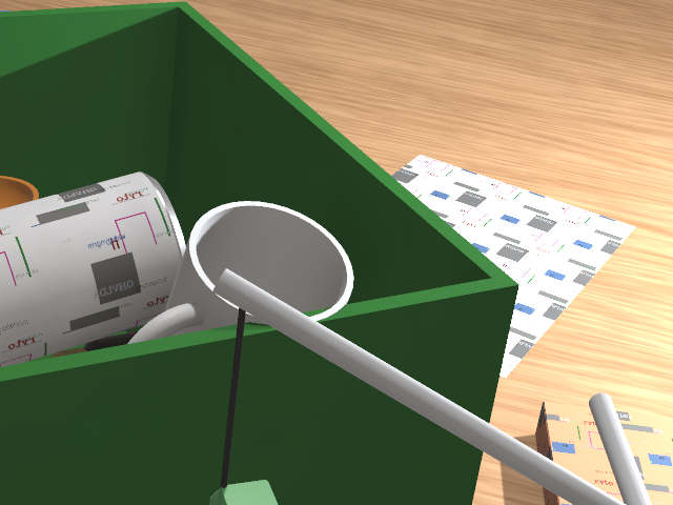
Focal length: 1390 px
The estimated depth of the spot at [541, 308] from the camera is 41.8 in.
Of the spot at [211, 388] and the spot at [14, 3], the camera is closer to the spot at [211, 388].
The scene depth at the spot at [490, 243] is 45.1 in.
The distance of the spot at [211, 388] from the can at pixel [58, 269] is about 4.6 in.
Looking at the spot at [494, 330] and the spot at [230, 433], the camera sits closer to the spot at [230, 433].
The z-distance from the camera to the spot at [290, 213] is 24.8 in.
The estimated depth of the can at pixel [58, 269] from the camera is 25.4 in.
A straight line from the spot at [494, 330] to the spot at [541, 308] would be 16.9 in long.
